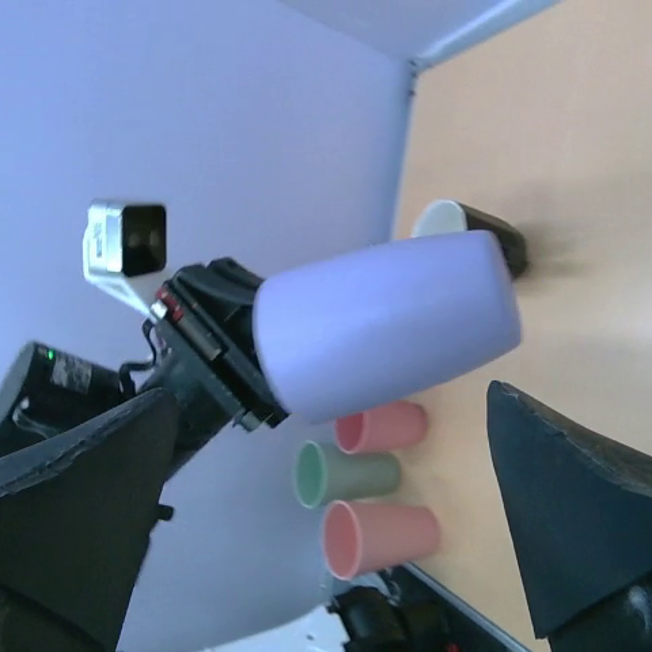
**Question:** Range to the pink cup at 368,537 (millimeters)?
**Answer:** 592

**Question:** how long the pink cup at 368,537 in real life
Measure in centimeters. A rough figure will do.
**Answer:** 14

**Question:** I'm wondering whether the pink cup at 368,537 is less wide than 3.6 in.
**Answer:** Yes.

